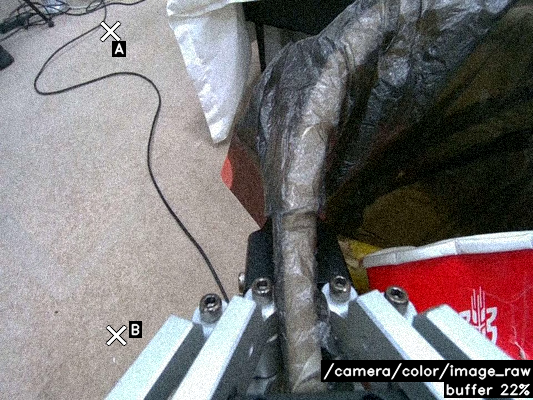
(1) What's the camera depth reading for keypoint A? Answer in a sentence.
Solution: In camera coordinates, keypoint A has a depth of 1282 millimetres.
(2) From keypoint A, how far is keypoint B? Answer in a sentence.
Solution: Keypoint A and keypoint B sit about 1191 millimetres from each other.
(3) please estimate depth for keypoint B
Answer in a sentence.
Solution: The estimated depth of keypoint B from the camera is 524 millimetres.
